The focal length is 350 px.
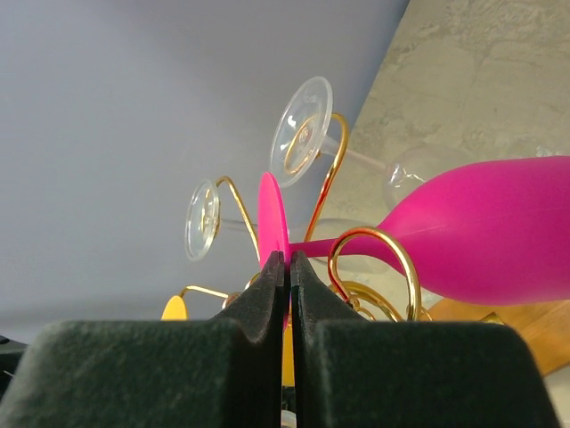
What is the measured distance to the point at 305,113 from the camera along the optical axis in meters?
0.206

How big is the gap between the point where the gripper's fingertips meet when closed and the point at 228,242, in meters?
0.617

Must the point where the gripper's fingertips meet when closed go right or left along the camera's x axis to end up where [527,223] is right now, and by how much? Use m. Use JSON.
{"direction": "right", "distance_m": 0.102}

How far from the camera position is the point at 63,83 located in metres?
0.530

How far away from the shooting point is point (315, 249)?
0.528ft

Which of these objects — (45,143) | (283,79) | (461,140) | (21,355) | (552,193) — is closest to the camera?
(552,193)

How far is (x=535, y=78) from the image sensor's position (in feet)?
1.401

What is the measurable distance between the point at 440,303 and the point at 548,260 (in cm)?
32.3

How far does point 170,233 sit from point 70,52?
0.341m

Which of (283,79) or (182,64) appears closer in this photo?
(182,64)

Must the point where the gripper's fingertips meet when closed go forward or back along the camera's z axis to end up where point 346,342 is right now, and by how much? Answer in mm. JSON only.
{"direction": "back", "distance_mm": 116}

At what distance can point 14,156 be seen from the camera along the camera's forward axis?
0.548 m

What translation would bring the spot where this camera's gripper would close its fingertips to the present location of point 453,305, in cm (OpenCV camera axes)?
(20.3, 9.1, 28.2)

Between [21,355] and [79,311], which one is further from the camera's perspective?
[79,311]

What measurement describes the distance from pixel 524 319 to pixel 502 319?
0.022m

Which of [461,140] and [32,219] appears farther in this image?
[32,219]

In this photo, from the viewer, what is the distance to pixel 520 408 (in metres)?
0.030

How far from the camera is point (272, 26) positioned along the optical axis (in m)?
0.610

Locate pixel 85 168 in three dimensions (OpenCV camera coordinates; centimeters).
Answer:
(-34.9, -8.5, 59.1)

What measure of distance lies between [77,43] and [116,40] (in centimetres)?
5.4

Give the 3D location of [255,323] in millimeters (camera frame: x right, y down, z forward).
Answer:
(-8, 22, 74)

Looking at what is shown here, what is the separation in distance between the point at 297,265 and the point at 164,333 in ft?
0.289

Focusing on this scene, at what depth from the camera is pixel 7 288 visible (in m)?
0.627

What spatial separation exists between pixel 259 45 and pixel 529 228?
58.3 cm

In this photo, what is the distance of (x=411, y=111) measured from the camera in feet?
1.924

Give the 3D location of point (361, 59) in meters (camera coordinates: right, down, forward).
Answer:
(0.141, -0.320, 0.698)

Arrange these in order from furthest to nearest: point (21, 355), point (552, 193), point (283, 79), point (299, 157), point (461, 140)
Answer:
point (283, 79) > point (461, 140) > point (21, 355) > point (299, 157) > point (552, 193)
